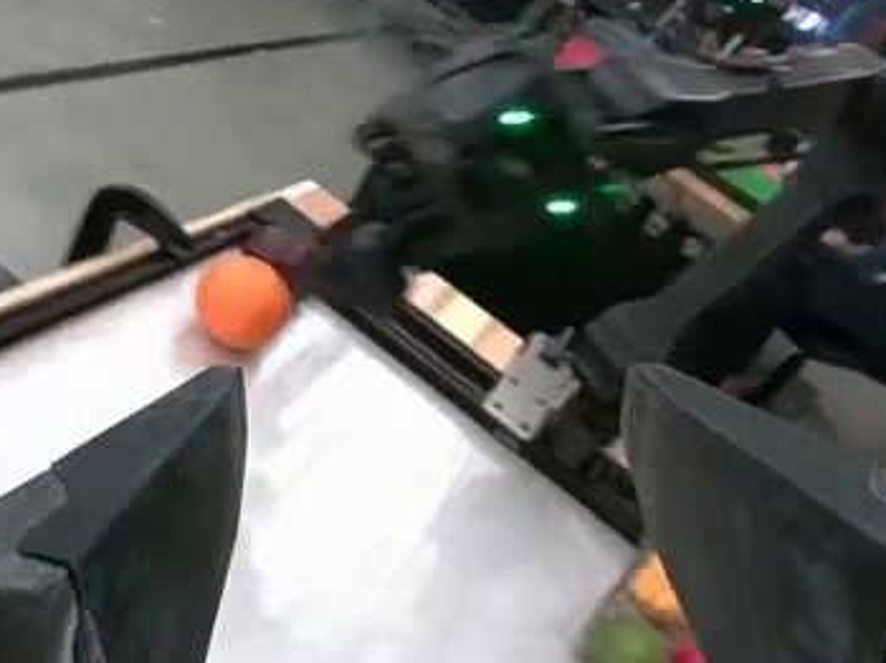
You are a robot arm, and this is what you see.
Query: Before I pick it up, is the orange @ (x=241, y=292) wider than 0.11 m? (yes/no)
Result: No.
Query: From this vantage point, how far off is the orange @ (x=241, y=292)?
Result: 0.64 m.
